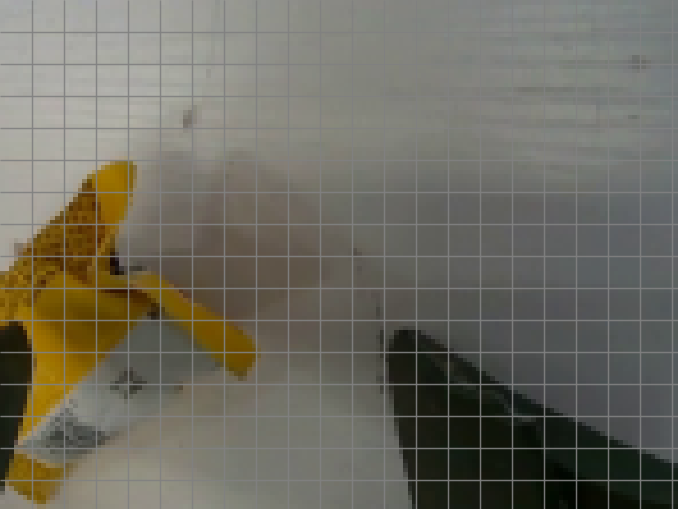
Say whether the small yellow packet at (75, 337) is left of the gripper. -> yep
